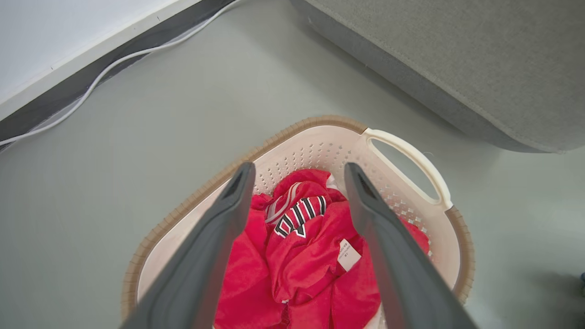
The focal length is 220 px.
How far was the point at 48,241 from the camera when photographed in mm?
263

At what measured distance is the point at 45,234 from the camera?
26.6cm

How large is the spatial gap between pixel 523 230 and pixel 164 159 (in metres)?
0.539

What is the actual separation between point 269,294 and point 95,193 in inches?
10.55

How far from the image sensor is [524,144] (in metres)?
0.251

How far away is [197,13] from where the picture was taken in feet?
1.394

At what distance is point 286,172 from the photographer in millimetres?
274

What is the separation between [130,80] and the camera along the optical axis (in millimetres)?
365

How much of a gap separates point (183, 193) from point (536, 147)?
44.1 cm

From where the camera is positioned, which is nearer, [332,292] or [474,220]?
[332,292]

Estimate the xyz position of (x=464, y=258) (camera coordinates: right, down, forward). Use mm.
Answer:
(142, 83, 179)

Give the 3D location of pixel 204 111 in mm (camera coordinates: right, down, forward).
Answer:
(-140, -76, 355)

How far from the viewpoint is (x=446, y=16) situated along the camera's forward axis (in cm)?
22.6

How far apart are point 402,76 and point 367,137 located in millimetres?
165

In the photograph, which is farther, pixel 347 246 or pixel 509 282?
pixel 509 282

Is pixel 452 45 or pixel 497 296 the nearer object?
pixel 452 45

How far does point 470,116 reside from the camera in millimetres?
282

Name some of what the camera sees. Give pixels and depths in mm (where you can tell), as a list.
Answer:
- white cable [91, 86]
- clothing [302, 264]: 221 mm
- basket [411, 160]
